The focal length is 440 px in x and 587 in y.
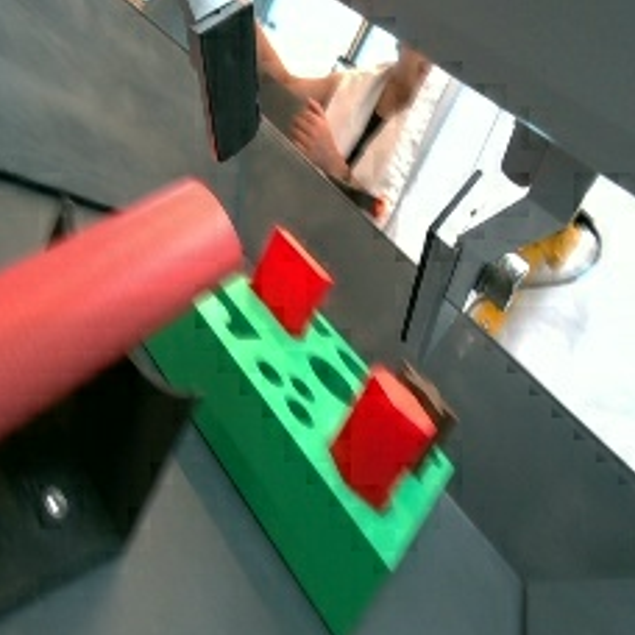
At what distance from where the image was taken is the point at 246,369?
0.968 ft

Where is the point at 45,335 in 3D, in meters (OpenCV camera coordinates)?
(-0.105, 0.005, 0.163)

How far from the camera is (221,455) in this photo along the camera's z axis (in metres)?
0.30

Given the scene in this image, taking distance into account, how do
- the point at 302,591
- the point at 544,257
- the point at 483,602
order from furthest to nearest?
the point at 544,257
the point at 483,602
the point at 302,591

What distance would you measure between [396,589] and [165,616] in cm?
19.5

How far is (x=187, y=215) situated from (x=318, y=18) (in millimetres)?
3614

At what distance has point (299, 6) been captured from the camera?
3.48 meters

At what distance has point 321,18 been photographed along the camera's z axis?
336.5 cm

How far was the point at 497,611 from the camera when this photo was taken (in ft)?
1.37

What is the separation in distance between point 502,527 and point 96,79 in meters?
0.59

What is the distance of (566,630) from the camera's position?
0.41 m

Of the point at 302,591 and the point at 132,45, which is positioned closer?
the point at 302,591

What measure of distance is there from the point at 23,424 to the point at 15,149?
0.25m

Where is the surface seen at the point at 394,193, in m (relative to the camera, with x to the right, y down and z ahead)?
(0.119, -0.145, 0.680)

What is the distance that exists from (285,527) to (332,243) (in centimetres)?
40.7

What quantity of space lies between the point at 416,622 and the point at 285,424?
6.04 inches

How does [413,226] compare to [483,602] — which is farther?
[413,226]

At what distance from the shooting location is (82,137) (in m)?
0.43

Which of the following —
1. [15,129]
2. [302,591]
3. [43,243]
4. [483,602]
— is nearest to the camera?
[302,591]

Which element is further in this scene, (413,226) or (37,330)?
(413,226)

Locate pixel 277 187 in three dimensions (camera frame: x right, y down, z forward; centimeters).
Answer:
(-6.3, -15.2, 67.4)

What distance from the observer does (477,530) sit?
1.721 feet

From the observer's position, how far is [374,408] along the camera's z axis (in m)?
0.27
